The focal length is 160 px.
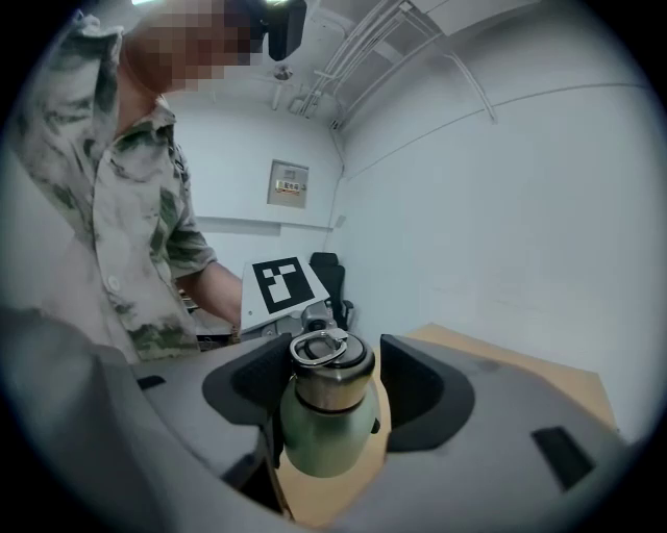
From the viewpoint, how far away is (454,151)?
0.799m

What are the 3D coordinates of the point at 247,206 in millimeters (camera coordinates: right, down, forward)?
(-1032, -666, 1658)

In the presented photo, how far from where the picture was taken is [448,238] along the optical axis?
907mm

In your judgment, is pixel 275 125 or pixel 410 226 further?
pixel 275 125

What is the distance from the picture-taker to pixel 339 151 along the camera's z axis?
2.055 metres

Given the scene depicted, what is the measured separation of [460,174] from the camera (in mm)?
797

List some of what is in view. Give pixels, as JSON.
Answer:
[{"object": "steel lid", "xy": [331, 370]}]

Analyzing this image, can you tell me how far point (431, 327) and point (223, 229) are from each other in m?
2.263

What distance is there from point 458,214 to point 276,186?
190.7 centimetres

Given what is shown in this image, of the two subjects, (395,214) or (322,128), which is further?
(322,128)

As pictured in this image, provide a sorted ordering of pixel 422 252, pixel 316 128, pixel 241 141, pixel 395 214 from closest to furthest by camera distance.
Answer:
pixel 422 252
pixel 395 214
pixel 241 141
pixel 316 128

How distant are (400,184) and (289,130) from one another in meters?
1.693

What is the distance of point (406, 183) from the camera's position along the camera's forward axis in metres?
1.193

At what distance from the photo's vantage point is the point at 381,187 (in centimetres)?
145.6

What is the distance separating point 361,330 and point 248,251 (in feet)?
5.409

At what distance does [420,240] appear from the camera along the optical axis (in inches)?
43.42

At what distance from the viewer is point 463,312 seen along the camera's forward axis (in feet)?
2.607

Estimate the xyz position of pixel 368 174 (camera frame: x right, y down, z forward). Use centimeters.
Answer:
(37.5, -100.6, 162.6)
